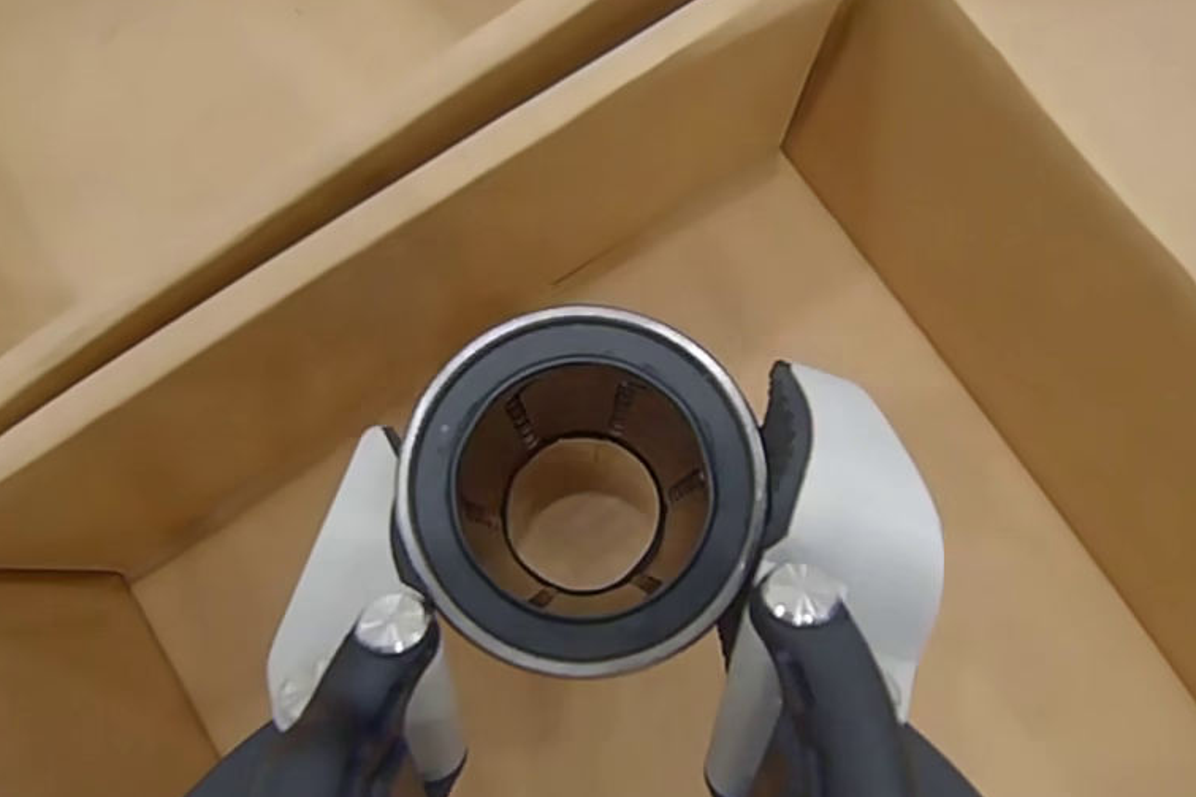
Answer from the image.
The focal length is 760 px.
The hollow black cylindrical bearing at (609, 621) is approximately 2 in in width.
Relative to the camera, the hollow black cylindrical bearing at (609, 621) sits at a depth of 4 in.
